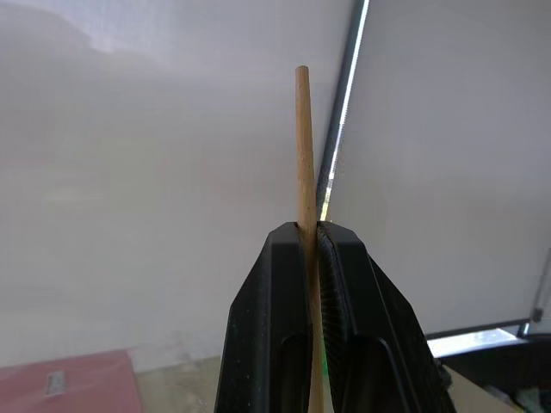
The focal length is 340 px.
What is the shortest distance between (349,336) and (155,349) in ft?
1.851

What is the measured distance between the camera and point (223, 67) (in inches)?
19.74

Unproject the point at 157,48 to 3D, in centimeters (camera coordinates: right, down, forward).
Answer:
(-15.9, -21.8, 46.4)

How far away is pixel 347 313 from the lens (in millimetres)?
63

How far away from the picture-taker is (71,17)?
16.68 inches

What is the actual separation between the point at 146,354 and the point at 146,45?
0.460 m

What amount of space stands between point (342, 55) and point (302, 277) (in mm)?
613

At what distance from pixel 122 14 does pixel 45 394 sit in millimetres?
493

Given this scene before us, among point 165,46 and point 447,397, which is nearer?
point 447,397

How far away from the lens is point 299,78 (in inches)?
4.52

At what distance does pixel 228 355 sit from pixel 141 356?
0.553 metres

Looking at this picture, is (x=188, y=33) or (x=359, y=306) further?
(x=188, y=33)

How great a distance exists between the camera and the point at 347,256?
7.3 cm

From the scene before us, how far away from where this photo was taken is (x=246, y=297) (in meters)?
0.068

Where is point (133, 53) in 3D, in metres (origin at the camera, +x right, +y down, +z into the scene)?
(-0.189, -0.207, 0.455)

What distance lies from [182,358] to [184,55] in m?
0.461

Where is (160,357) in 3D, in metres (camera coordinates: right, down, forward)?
(-0.179, 0.236, 0.538)

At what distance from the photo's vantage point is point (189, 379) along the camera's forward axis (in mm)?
507

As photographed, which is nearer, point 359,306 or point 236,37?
point 359,306

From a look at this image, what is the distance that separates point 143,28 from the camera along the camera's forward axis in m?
0.454

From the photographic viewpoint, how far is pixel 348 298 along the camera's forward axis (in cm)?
6.5
